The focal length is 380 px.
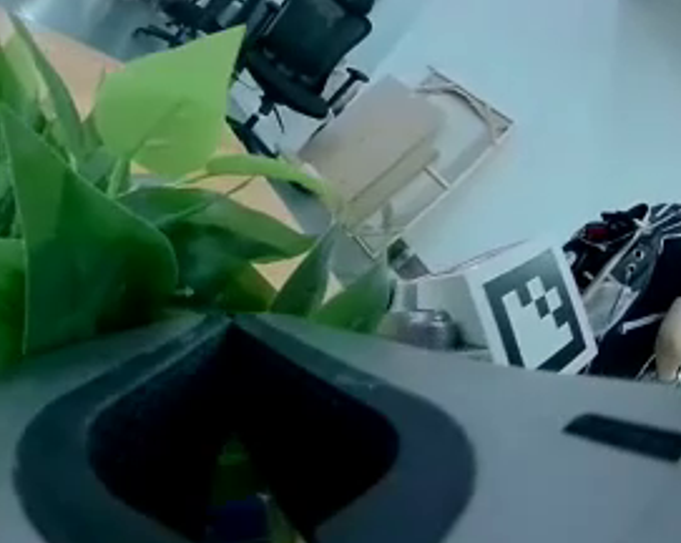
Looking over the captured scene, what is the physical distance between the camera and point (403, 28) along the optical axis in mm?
2966

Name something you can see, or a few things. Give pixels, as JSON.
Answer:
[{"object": "leaves", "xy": [51, 222]}]

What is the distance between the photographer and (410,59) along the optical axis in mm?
2610

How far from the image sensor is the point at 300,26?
1.826 metres

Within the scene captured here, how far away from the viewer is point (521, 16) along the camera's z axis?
2.239 metres

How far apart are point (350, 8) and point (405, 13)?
4.805 ft

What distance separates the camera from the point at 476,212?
244.0 cm

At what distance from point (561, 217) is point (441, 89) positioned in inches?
44.53

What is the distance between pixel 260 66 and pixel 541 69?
1857 mm

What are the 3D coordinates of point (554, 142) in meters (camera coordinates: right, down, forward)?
(1.336, -0.687, 2.223)

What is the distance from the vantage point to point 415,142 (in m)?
2.436

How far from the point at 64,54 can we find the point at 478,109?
8.188ft

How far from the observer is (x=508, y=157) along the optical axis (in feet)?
7.700

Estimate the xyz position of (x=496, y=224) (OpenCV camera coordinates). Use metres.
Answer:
(0.954, -0.243, 2.392)

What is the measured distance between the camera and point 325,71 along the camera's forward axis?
1.977 m
